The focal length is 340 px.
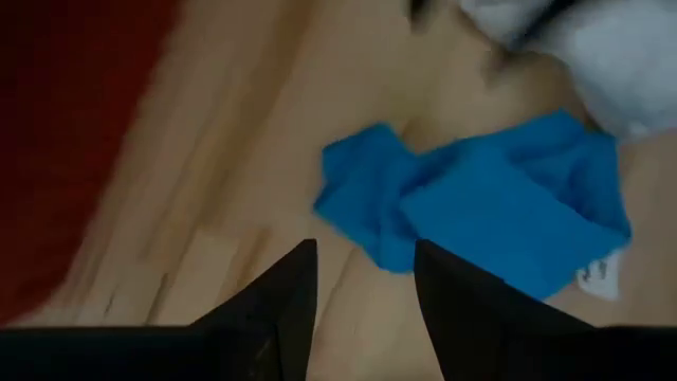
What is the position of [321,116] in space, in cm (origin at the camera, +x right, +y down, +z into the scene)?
(-1.8, -6.8, 29.9)

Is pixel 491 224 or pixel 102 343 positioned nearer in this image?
pixel 102 343

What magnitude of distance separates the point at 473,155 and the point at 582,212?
0.387 feet

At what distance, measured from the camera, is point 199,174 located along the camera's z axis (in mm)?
307

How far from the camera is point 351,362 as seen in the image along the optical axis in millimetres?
302

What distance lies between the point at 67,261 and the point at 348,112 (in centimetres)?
29.2

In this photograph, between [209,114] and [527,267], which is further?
[209,114]

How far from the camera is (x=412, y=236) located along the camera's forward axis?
26.1 cm

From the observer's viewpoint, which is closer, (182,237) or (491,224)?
(491,224)

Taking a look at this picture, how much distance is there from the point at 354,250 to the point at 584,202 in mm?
190

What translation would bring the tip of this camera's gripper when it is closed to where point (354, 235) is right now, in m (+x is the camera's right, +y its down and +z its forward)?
(0.001, 0.014, 0.165)

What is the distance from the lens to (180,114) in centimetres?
30.6

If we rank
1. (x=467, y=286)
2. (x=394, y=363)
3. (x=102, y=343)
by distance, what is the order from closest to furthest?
1. (x=102, y=343)
2. (x=467, y=286)
3. (x=394, y=363)

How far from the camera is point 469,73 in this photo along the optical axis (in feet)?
0.949

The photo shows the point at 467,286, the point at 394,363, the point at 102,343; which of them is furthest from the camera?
the point at 394,363

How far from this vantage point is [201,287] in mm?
310

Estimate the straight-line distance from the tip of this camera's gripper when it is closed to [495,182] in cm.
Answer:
15.4

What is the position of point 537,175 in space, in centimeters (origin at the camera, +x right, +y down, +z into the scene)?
(15.5, -1.5, 26.8)

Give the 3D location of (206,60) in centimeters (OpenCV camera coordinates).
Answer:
(-12.0, -11.9, 30.4)

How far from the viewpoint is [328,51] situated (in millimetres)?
297

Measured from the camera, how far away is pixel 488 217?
23.4 centimetres

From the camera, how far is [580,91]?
274 millimetres

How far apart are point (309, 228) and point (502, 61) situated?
0.713 ft

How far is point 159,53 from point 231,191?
0.450 feet

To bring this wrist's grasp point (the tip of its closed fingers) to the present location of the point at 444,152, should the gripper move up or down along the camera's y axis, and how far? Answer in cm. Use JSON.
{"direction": "up", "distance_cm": 5.0}

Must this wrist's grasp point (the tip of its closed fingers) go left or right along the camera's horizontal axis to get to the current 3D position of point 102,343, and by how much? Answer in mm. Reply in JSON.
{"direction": "left", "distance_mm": 35}

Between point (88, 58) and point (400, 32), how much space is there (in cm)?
23.7
